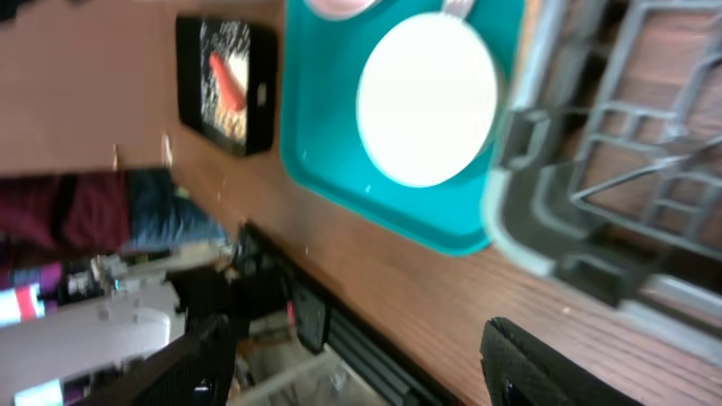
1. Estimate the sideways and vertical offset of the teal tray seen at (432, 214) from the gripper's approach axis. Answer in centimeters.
Right: 6.6 cm and down: 7.6 cm
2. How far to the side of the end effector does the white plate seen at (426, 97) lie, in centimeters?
Right: 4.8 cm
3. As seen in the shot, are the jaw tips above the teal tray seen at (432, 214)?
No
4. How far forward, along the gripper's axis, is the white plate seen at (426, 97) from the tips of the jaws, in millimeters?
195 mm
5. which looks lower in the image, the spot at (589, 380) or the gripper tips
The spot at (589, 380)
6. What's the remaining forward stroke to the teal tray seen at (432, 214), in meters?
0.223 m
